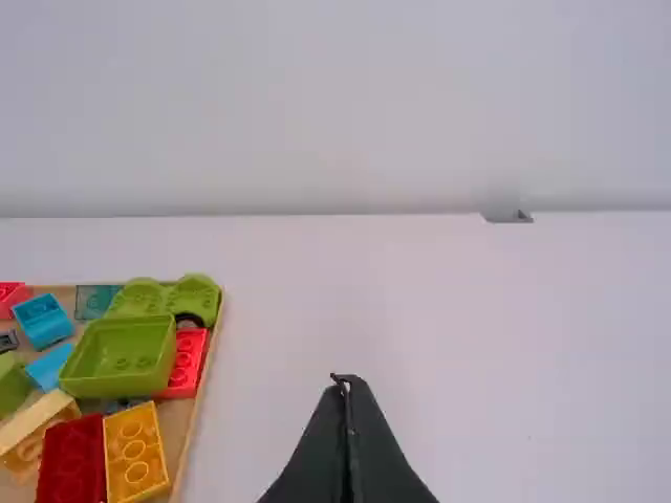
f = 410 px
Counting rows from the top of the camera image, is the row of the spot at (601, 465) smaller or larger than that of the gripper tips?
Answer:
The row number is larger for the spot at (601, 465).
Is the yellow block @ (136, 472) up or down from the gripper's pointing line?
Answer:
Shift down.
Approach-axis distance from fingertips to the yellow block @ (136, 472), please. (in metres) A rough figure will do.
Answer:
Looks like 0.09 metres.
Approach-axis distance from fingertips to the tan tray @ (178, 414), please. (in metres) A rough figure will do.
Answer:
Looks like 0.14 metres.
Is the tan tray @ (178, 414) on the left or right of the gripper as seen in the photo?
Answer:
Left, judging by the image.
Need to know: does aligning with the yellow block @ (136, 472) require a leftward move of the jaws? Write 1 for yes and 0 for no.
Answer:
1
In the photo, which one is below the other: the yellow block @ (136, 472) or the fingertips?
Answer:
In the photo, the yellow block @ (136, 472) is below the fingertips.
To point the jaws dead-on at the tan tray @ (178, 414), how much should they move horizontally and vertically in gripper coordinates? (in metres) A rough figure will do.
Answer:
The gripper should go 0.12 metres to the left and 0.16 metres down.
